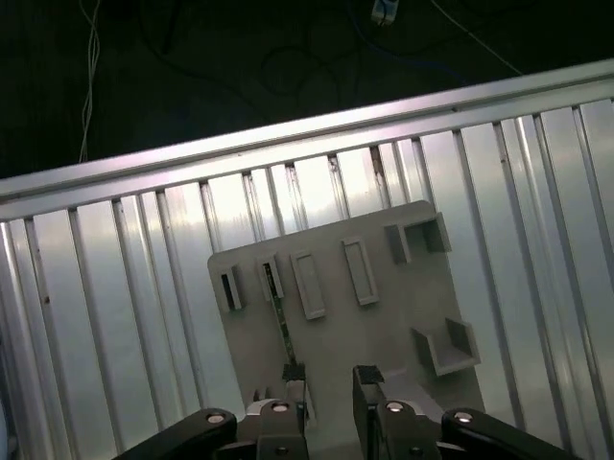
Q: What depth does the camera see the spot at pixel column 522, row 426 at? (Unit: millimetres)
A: around 345 millimeters
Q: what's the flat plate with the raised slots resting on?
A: a ridged metal surface
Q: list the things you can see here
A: gripper fingers, grey holder plate, thin green strip, ridged metal surface, cables
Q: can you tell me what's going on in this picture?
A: a black two-fingered gripper is over a grey plate with raised slots and brackets, which sits on a ridged metal surface with a dark area and some cables behind it.
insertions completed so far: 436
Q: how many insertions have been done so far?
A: 436 insertions have been completed so far.
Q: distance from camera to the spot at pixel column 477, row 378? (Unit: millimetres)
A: around 341 millimeters
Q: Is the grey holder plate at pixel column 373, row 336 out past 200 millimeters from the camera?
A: yes
